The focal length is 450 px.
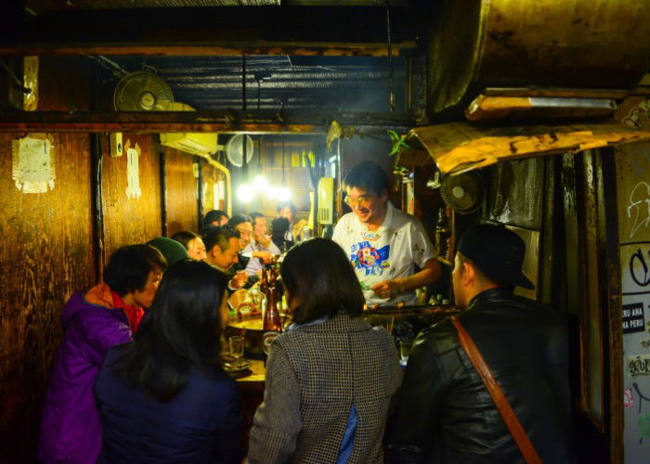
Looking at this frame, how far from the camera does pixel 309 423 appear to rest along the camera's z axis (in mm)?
2143

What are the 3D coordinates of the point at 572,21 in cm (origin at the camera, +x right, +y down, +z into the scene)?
(132, -112, 238)

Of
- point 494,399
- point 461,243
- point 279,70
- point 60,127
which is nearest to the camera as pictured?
point 494,399

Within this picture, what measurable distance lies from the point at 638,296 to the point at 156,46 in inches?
152

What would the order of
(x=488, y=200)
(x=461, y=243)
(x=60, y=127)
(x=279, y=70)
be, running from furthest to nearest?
(x=279, y=70)
(x=488, y=200)
(x=60, y=127)
(x=461, y=243)

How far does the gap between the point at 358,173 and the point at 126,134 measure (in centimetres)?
434

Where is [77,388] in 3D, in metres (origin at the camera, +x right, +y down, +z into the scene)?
(-1.76, 1.11, 3.18)

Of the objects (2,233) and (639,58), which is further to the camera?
(2,233)

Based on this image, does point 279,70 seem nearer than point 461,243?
No

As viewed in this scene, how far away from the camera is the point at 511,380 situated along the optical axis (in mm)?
2166

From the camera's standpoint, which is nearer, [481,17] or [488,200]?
[481,17]

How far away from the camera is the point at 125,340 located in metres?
3.15

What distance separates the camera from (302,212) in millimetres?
17031

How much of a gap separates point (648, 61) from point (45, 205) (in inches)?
217

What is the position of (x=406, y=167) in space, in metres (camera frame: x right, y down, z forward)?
(0.80, -0.63, 4.38)

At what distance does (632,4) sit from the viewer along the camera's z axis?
2.34 metres

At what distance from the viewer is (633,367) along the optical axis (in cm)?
294

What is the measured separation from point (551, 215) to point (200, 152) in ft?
28.2

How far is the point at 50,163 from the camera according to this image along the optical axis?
505 centimetres

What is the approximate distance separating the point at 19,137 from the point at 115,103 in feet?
4.81

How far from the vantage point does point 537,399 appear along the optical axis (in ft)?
7.14

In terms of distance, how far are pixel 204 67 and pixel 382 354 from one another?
623cm

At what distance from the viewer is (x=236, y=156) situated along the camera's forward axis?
1046cm
